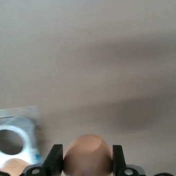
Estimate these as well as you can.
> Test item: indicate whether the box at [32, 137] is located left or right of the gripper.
I'm going with left.
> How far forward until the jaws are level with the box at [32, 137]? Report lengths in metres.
Looks like 0.102 metres.
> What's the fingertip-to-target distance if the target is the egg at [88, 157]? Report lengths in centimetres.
Around 1.7 centimetres to the egg at [88, 157].
